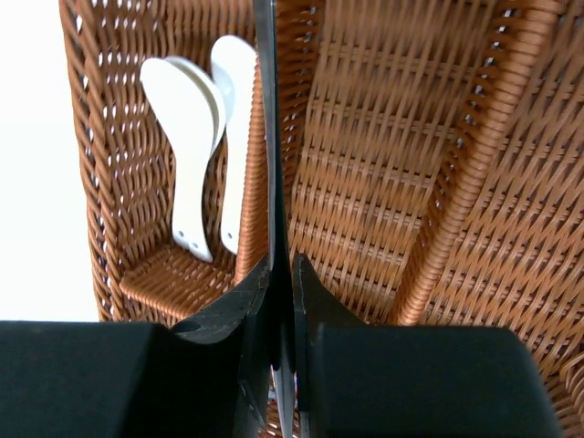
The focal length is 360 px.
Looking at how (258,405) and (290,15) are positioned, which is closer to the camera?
(258,405)

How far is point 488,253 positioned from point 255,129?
0.440ft

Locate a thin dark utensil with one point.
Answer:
(271,137)

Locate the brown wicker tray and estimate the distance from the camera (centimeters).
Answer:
(474, 155), 12.1 centimeters

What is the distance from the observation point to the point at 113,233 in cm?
21.5

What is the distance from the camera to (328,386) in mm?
30

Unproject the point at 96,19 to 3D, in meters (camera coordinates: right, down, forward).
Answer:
(-0.095, -0.091, 0.164)

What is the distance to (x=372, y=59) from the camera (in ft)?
0.563

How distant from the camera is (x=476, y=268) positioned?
0.633 ft

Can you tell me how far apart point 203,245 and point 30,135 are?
0.620 feet

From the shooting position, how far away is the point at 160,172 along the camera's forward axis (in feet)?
0.782

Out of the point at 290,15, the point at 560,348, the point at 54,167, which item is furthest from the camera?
the point at 54,167

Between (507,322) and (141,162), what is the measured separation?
0.234 meters

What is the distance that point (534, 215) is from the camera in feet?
0.567

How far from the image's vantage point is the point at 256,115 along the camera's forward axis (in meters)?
0.148

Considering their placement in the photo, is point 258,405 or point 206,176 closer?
point 258,405

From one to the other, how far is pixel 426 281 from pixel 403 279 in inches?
1.96

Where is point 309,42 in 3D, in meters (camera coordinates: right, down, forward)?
(0.005, -0.082, 0.169)

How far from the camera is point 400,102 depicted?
175 millimetres
